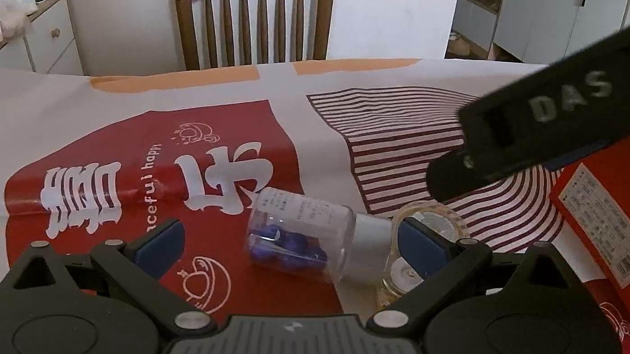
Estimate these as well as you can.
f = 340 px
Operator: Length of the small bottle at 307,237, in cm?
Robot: 6.8 cm.
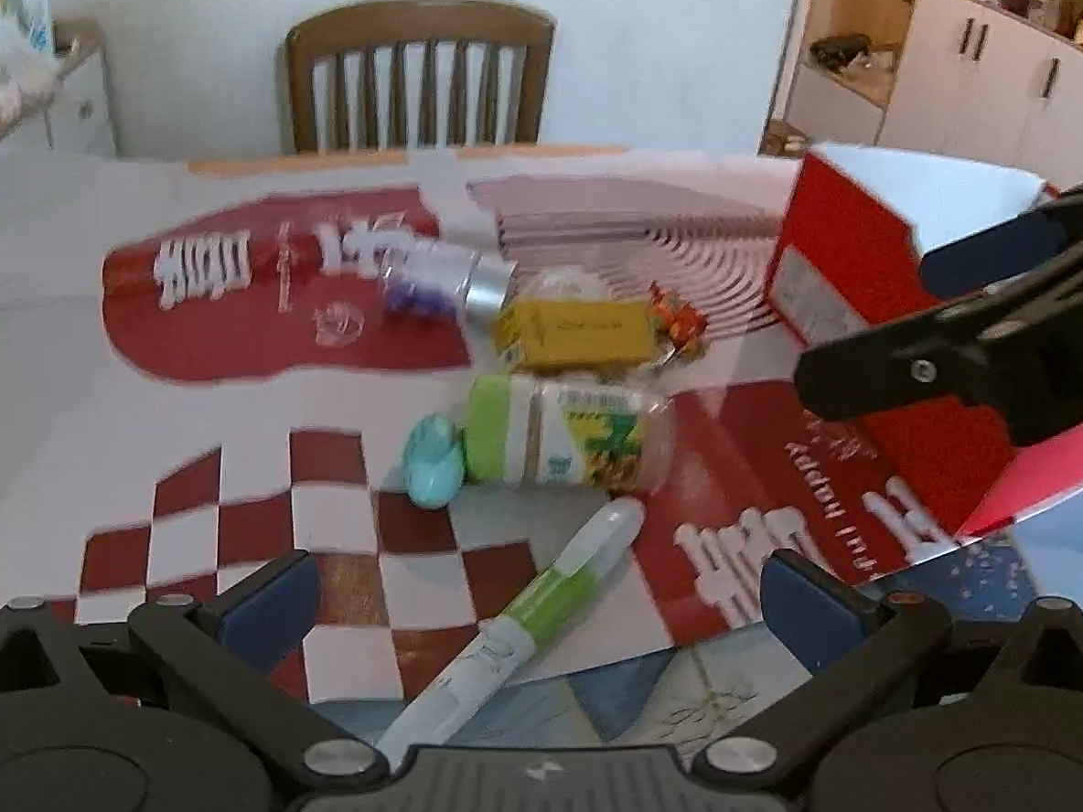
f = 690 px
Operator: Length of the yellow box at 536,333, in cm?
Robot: 7.7 cm.
